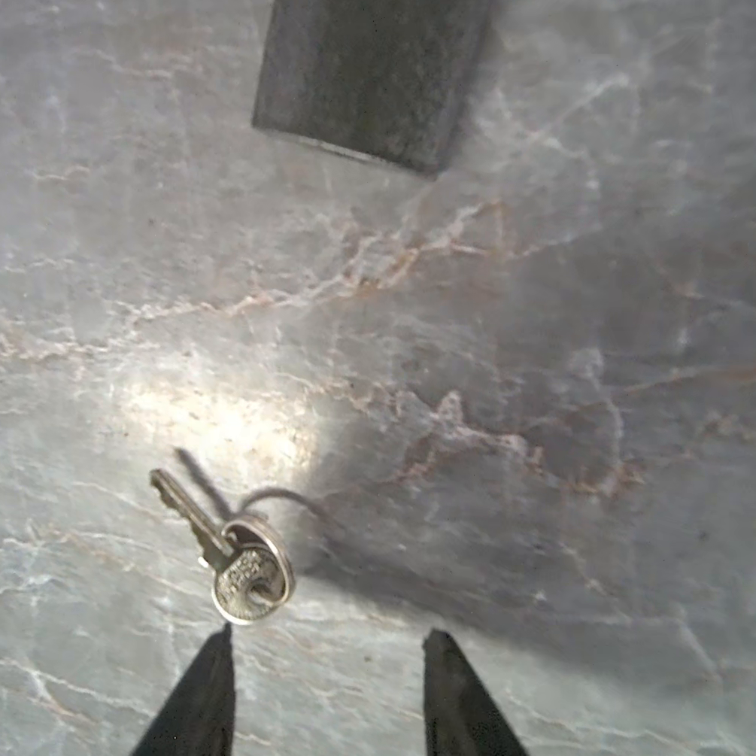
<question>Does a tool sliding straight from the key at (223, 557) to the padlock at (371, 49) move toward the image's right edge?</question>
<answer>yes</answer>
<question>Imagine showing someone this image flipped left-to-right; which object would they see farther left, the padlock at (371, 49) or the key at (223, 557)?</question>
<answer>the padlock</answer>
